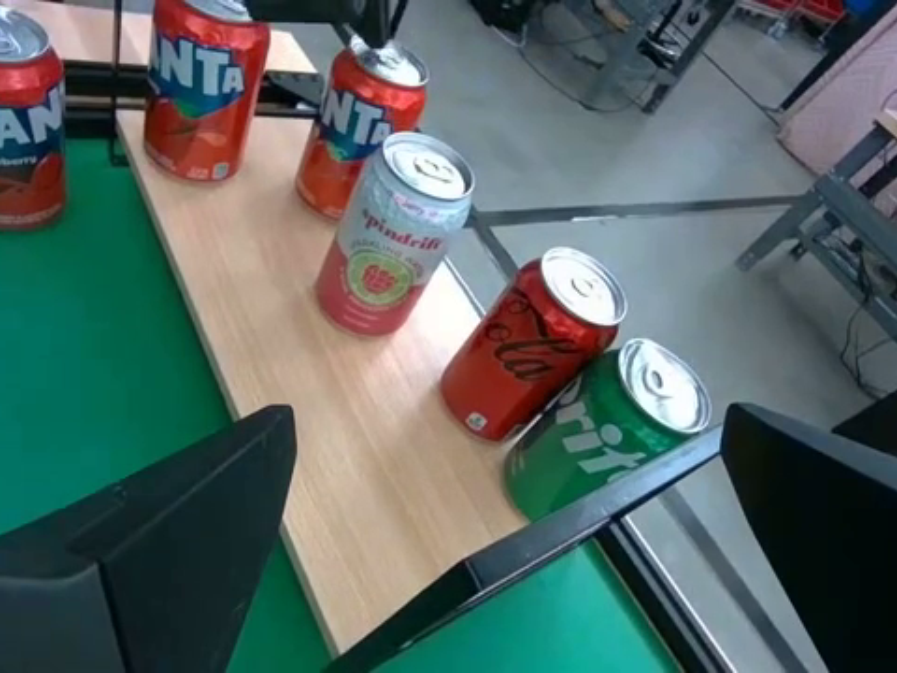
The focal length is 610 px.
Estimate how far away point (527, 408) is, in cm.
35.8
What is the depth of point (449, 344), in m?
0.429
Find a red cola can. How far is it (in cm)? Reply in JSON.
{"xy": [546, 329], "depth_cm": 31.7}
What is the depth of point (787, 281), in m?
2.834
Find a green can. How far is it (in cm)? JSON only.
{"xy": [628, 412], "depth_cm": 29.1}
